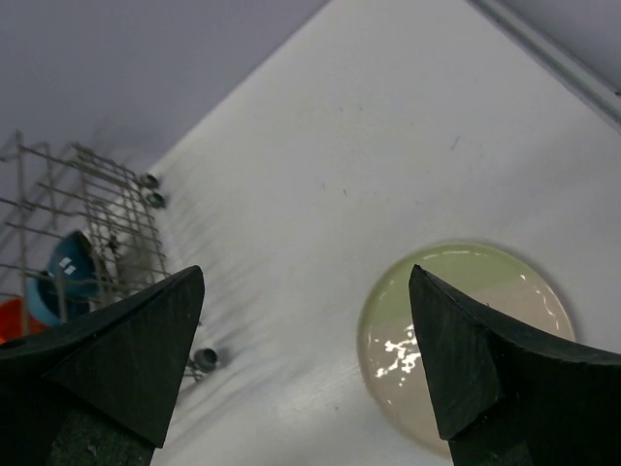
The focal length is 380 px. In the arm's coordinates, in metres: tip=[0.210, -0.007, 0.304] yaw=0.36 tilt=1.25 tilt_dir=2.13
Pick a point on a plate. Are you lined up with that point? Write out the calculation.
Plate: at (490, 276)
Spot straight below the gripper: (467, 327)
Error right in the image: about 0.029 m
Error up in the image: about 0.049 m
Image right, in the arm's axes = (cos(yaw), sin(yaw)) = (cos(0.36), sin(0.36)) = (0.936, 0.352)
Image up, in the arm's axes = (-sin(yaw), cos(yaw)) = (-0.352, 0.936)
Move = error right * image right + error up * image up = 0.029 * (0.936, 0.352) + 0.049 * (-0.352, 0.936) = (0.010, 0.056) m
Goal = tip + move = (0.210, -0.007) + (0.010, 0.056) = (0.220, 0.049) m
Distance to move = sqrt(0.010^2 + 0.056^2) = 0.057 m
Lined up (within 0.02 m)? 0.057 >= 0.02, so no
